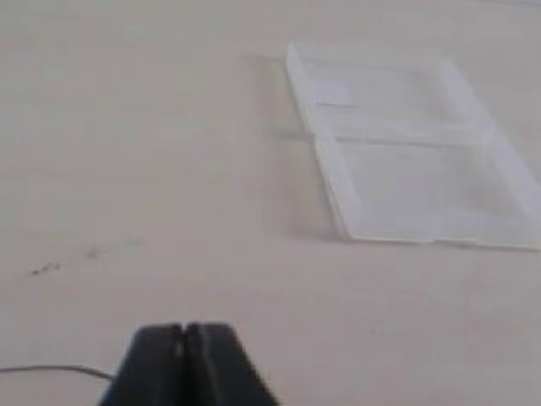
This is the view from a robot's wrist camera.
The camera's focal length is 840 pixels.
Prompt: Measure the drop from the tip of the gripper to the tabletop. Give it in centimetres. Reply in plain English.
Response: The drop is 16.9 centimetres.

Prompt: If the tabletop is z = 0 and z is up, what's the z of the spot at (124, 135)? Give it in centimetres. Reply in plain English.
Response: It's 0.0 centimetres up.

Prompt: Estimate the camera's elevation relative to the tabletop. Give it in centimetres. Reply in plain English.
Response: It's 26.4 centimetres up.

